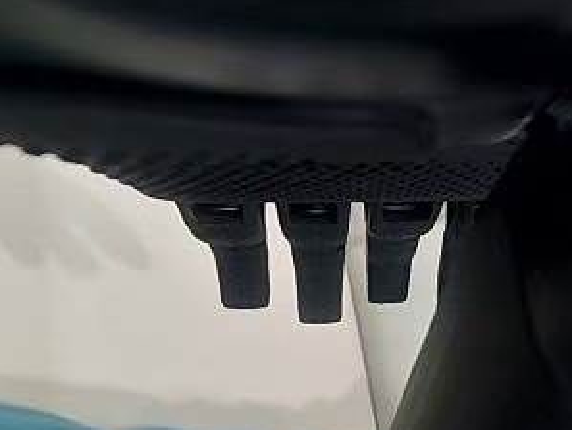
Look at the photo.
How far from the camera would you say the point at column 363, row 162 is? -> 7.2 cm
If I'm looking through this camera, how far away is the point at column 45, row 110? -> 6.5 cm
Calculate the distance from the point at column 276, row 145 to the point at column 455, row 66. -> 2.3 cm
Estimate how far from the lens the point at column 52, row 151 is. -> 7.4 cm
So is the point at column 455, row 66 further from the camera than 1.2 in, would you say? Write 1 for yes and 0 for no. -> 1
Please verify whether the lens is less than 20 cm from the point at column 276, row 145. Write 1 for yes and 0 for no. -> 1
